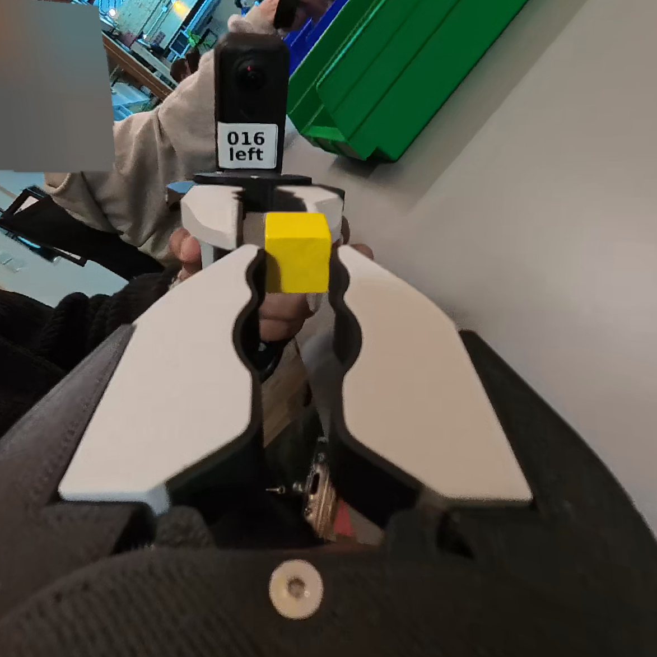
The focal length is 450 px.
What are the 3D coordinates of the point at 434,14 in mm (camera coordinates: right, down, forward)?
(87, -261, 350)

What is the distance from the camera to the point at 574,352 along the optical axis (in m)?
0.187

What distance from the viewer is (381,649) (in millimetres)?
51

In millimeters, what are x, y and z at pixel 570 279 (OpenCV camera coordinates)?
(105, -24, 204)

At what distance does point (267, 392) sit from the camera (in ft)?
6.244

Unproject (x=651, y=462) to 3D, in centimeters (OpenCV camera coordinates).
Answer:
(9.7, 3.9, 15.1)

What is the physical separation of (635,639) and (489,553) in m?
0.016

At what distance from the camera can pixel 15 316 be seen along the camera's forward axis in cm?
39.0

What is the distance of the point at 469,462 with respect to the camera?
74 mm

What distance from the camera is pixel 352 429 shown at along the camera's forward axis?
0.252ft

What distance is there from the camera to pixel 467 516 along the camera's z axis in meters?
0.067

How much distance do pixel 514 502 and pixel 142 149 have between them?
1.021 metres

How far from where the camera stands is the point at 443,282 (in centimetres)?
26.9

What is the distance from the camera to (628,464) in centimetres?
15.5
